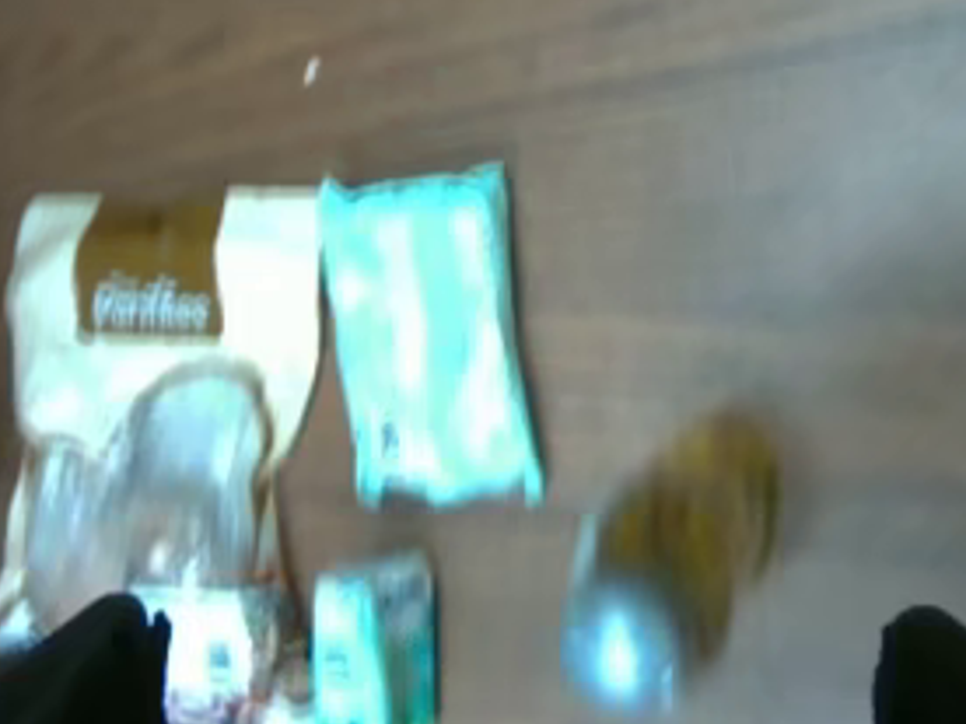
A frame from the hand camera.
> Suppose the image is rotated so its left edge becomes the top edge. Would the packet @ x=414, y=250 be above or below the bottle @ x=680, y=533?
above
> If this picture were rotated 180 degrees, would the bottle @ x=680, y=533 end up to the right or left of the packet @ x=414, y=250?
left
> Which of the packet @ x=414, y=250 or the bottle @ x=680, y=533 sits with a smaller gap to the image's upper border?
the packet
